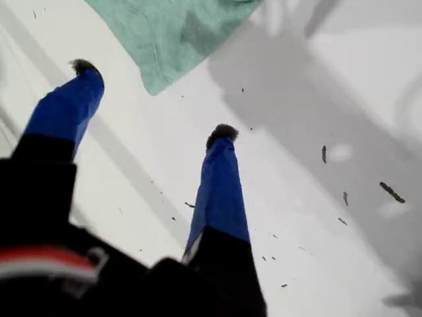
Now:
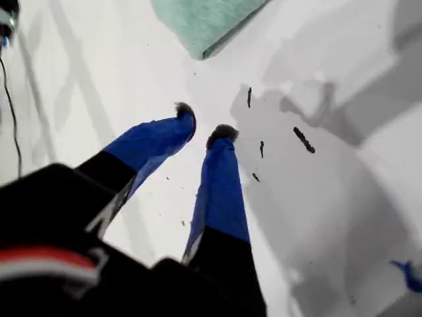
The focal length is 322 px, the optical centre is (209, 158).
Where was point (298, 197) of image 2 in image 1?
[392, 223]
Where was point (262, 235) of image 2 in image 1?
[359, 253]
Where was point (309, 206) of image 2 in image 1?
[405, 229]
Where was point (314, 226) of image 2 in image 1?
[411, 243]
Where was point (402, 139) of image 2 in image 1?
out of view
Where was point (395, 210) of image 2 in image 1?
out of view
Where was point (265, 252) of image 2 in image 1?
[363, 265]
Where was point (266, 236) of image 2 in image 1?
[363, 253]
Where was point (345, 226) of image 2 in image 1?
out of view
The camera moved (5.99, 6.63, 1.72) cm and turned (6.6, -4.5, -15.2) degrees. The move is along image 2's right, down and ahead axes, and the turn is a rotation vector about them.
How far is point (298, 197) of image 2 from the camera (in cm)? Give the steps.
Same point in image 1: (392, 223)
Lens distortion: small
With the camera's turn undone = (392, 223) rotated by (-6.6, 4.5, 15.2) degrees = (404, 321)
Shift in y = 321 - 197 = 124 px
Pixels from centre = 321 - 158 = 163 px
Depth = (focal length × move down - pixels from centre × move ahead) / shift = (322 × 6.63 - 163 × 1.72) / 124 = (2134.86 - 280.36) / 124 = 1854.5 / 124 = 15.0 cm
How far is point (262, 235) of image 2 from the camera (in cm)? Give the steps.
Same point in image 1: (359, 253)
Lens distortion: small
With the camera's turn undone = (359, 253) rotated by (-6.6, 4.5, 15.2) degrees = (361, 343)
Shift in y = 343 - 235 = 108 px
Pixels from centre = 343 - 158 = 185 px
Depth = (focal length × move down - pixels from centre × move ahead) / shift = (322 × 6.63 - 185 × 1.72) / 108 = (2134.86 - 318.2) / 108 = 1816.66 / 108 = 16.8 cm
